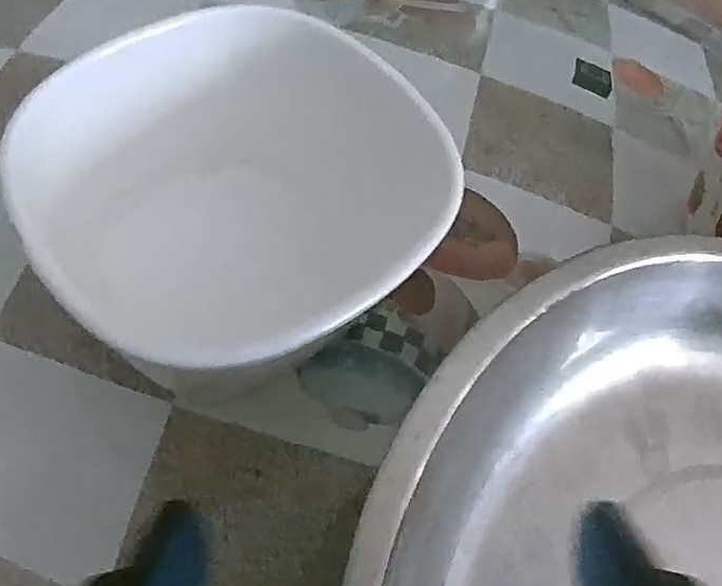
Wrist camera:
**Please give distance of the surface at (158, 214) from the surface at (170, 496). Roughly is fine.**
Straight line: 9 cm.

**How far is the surface at (158, 214) beyond the surface at (170, 496) as seen from the camera? Roughly is fine.**
Just about 4 cm.

**Depth of the surface at (334, 145) from the viewer? Roughly is fine.**
Estimated at 19 cm.

